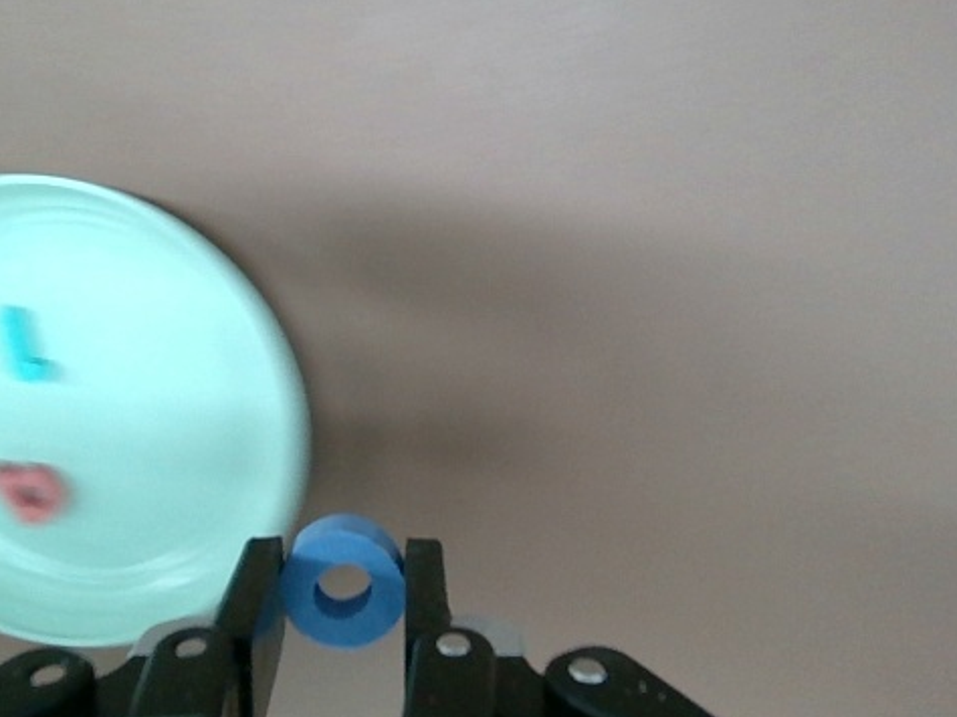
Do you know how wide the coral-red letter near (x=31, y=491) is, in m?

0.028 meters

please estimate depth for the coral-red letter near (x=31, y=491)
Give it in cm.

33.4 centimeters

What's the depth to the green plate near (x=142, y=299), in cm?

31.2 centimeters

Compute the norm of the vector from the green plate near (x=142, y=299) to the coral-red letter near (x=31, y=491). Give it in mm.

102 millimeters

